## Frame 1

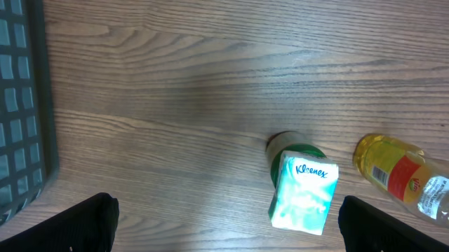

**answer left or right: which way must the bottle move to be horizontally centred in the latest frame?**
Left.

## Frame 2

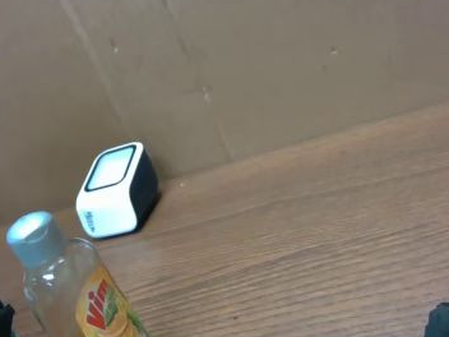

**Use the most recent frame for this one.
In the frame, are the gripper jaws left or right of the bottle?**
Right.

